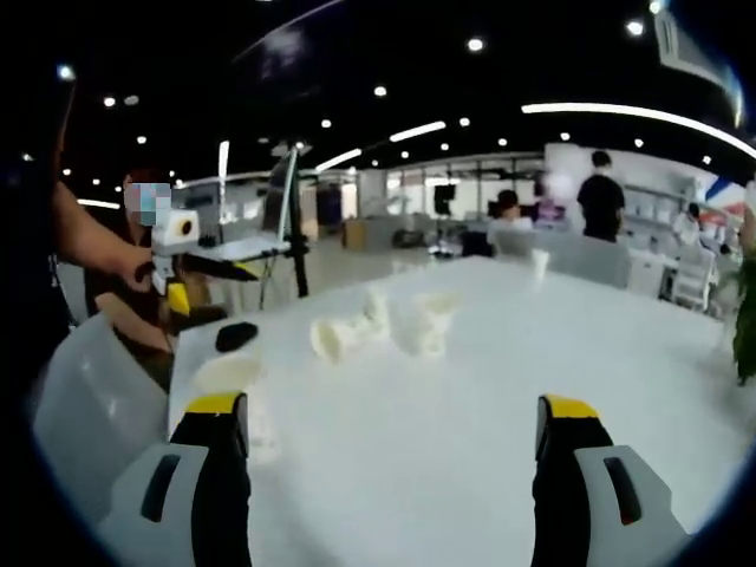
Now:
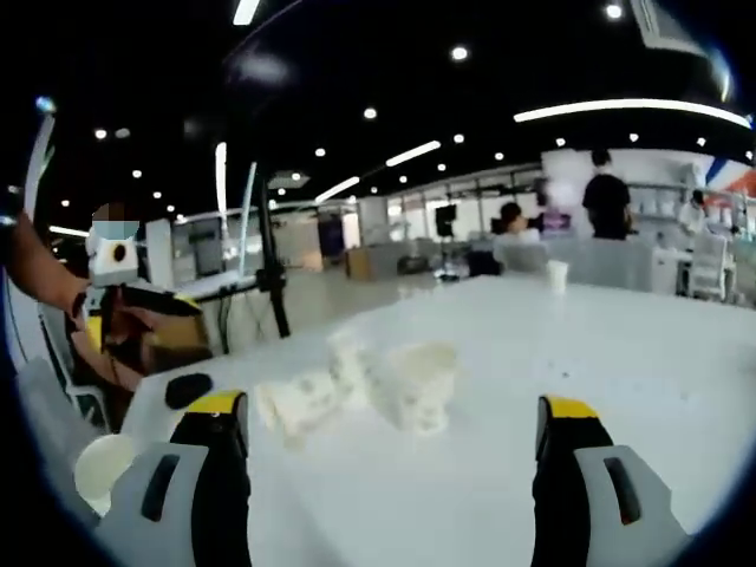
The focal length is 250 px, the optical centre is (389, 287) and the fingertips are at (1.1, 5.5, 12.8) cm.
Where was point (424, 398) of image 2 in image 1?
[435, 327]
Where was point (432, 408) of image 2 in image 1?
[439, 334]
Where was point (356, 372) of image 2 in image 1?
[385, 315]
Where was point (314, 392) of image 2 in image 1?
[356, 327]
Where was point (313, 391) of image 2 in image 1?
[355, 326]
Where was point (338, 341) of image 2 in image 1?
[374, 291]
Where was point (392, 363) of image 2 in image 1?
[414, 306]
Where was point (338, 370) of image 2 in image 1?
[371, 313]
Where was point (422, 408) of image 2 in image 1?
[432, 335]
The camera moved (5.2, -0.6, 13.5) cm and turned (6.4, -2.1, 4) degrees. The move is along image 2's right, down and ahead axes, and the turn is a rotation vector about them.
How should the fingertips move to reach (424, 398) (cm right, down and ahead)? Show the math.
Match in image 1: (435, 327)
Lens distortion: too large to triangulate
Estimated depth ~ 20.0 cm
Right of the camera ~ 3.1 cm
Down from the camera ~ 9.7 cm
From the fingertips = (right, down, depth) - fingertips = (3.1, 9.7, 20.0) - (1.1, 5.5, 12.8) = (2.0, 4.2, 7.2) cm
Is that point where the fingertips would close? no
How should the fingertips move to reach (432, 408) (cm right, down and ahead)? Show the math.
Match in image 1: (439, 334)
Lens distortion: too large to triangulate
Estimated depth ~ 20.5 cm
Right of the camera ~ 3.9 cm
Down from the camera ~ 10.9 cm
From the fingertips = (right, down, depth) - fingertips = (3.9, 10.9, 20.5) - (1.1, 5.5, 12.8) = (2.8, 5.4, 7.7) cm
Is that point where the fingertips would close? no
